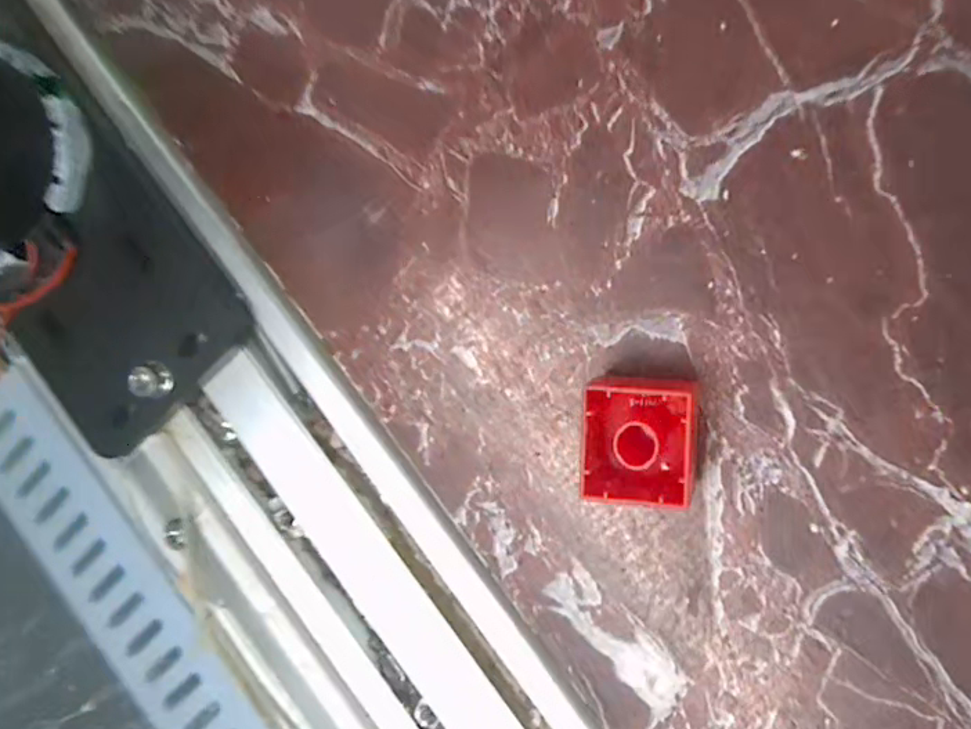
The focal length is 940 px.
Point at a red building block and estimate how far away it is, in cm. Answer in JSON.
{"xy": [639, 464], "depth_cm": 26.9}
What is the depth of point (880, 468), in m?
0.28
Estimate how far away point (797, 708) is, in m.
0.28
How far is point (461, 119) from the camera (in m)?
0.29
